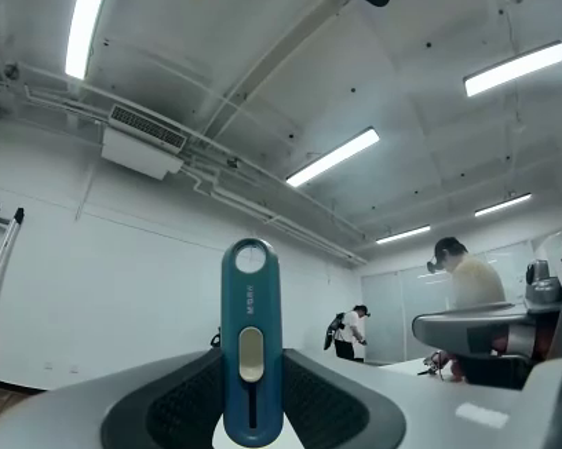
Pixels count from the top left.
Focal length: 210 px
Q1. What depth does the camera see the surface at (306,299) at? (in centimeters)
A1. 247.7 cm

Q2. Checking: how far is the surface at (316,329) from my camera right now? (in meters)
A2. 2.441 m

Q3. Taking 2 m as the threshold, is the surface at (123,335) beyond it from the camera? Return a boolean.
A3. false

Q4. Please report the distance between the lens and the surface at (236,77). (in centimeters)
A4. 144.2 cm

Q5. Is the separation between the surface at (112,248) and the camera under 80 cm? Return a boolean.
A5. false

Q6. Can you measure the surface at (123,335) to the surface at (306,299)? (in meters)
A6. 2.017 m

